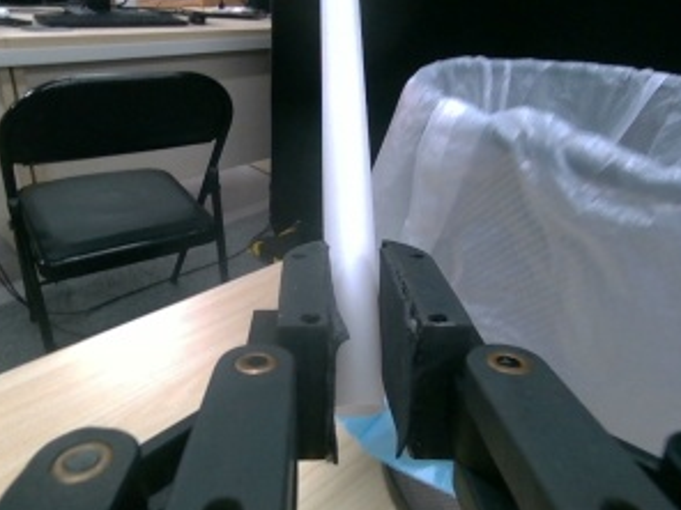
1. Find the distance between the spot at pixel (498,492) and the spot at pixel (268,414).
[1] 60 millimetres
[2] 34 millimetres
2
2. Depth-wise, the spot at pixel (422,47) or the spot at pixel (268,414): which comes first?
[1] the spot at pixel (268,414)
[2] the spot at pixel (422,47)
1
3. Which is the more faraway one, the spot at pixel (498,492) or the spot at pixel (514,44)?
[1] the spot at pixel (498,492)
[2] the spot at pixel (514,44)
2
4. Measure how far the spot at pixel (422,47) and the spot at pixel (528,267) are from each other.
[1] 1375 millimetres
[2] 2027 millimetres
1
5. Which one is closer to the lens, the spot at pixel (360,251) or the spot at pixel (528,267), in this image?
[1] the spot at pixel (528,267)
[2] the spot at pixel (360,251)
2
